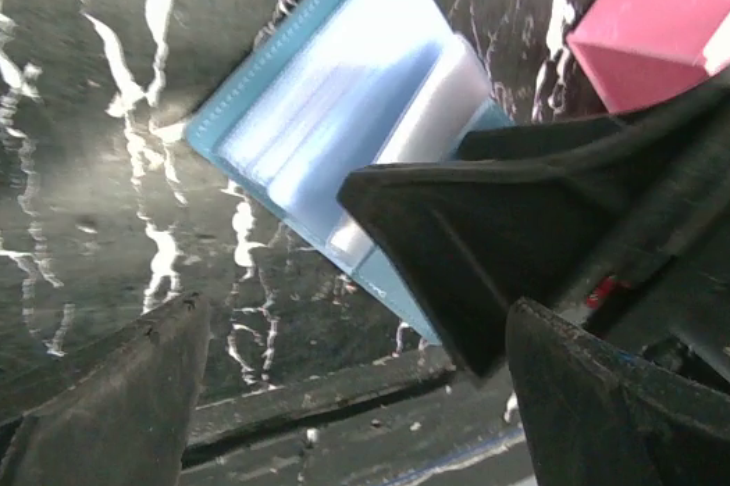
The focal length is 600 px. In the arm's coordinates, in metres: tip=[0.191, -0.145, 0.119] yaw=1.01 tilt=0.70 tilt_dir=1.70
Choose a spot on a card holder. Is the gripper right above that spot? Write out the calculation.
Card holder: at (360, 89)
Where the gripper would land: (204, 181)
Offset right in the image: about 0.055 m
Offset up in the image: about 0.032 m
Image right, in the arm's axes = (cos(yaw), sin(yaw)) = (cos(1.01), sin(1.01)) = (0.532, 0.847)
Image up, in the arm's axes = (-sin(yaw), cos(yaw)) = (-0.847, 0.532)
Move = offset right * image right + offset up * image up = 0.055 * (0.532, 0.847) + 0.032 * (-0.847, 0.532) = (0.002, 0.064) m
Goal = tip + move = (0.191, -0.145) + (0.002, 0.064) = (0.193, -0.081) m
Distance to move = sqrt(0.002^2 + 0.064^2) = 0.064 m
Lined up (within 0.02 m)? 0.064 >= 0.02, so no
